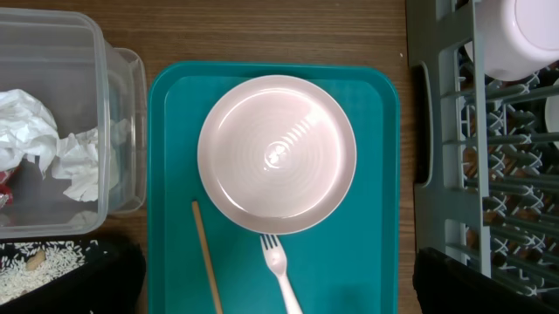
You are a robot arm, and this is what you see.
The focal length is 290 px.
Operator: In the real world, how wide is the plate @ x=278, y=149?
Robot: 18.7 centimeters.
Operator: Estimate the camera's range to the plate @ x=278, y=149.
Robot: 34.8 centimeters.
